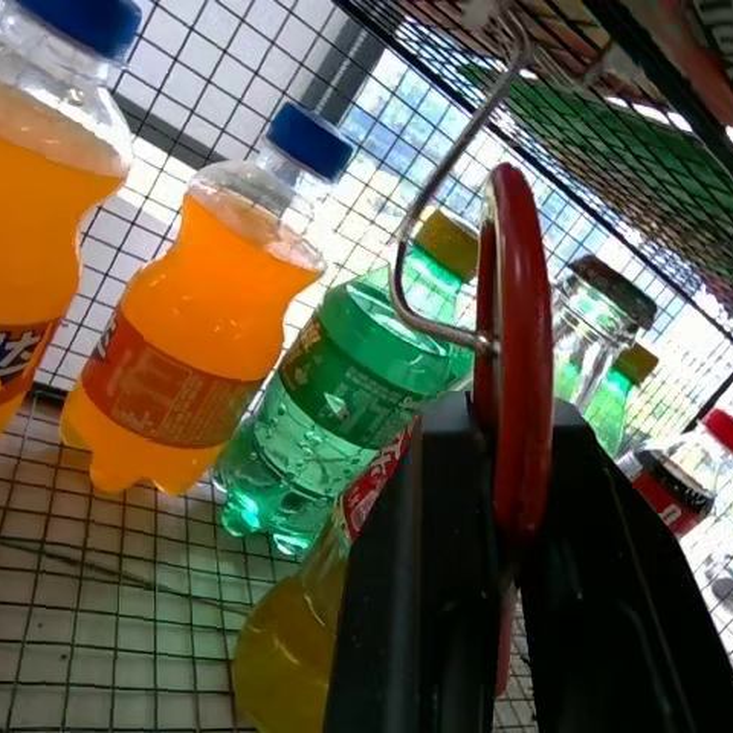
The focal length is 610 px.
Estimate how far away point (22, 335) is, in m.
0.190
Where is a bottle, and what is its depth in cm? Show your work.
Location: (187, 350)
Opposite edges: (101, 489), (323, 122)
Size in pixels = sqrt((323 - 101)^2 + (489 - 122)^2) = 429 px
Physical size: about 17.2 cm
Distance = focal length * physical size / size in pixels = 610 * 17.2 / 429 = 24.5 cm
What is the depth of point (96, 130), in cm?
18.7
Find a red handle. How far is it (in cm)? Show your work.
Location: (513, 382)
Opposite edges: (513, 167), (513, 538)
Size in pixels = 538 - 167 = 371 px
Physical size: about 4.1 cm
Distance = focal length * physical size / size in pixels = 610 * 4.1 / 371 = 6.7 cm
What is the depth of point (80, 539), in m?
0.219
